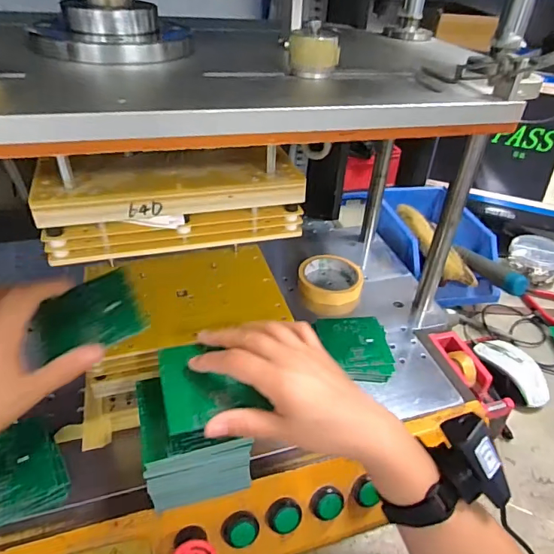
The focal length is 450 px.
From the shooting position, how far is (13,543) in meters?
0.356

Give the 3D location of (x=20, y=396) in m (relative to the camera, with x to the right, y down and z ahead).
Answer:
(-0.181, 0.085, 0.324)

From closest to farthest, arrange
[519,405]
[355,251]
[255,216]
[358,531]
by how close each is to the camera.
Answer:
[255,216] < [358,531] < [519,405] < [355,251]

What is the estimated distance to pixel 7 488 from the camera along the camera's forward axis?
37.6 centimetres

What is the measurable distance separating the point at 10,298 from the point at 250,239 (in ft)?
0.614

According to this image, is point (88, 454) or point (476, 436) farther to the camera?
point (88, 454)

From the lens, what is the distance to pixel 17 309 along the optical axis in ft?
1.116

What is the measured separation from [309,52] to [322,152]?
1.304ft

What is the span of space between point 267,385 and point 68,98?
28.8 cm

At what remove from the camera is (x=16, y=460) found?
395 mm

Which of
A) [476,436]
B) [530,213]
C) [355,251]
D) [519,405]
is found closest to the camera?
[476,436]

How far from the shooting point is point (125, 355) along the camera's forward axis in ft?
1.360

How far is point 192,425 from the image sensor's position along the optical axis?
32.7 centimetres

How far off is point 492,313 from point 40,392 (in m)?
0.680

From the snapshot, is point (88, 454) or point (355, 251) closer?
point (88, 454)

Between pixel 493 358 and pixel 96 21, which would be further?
pixel 493 358

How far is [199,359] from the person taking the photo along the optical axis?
35.3 cm

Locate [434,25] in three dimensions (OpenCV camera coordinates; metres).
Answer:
(0.598, -0.946, 1.690)

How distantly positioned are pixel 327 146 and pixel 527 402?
484 mm

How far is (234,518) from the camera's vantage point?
1.315 feet

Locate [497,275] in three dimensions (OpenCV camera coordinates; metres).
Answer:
(0.333, -0.002, 0.653)

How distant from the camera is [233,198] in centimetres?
34.8

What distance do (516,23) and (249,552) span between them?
543 millimetres
